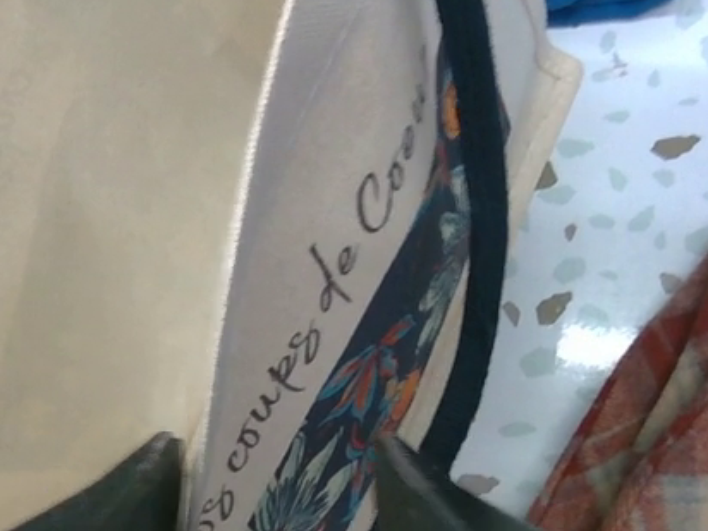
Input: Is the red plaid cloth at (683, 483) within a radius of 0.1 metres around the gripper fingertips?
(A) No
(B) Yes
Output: A
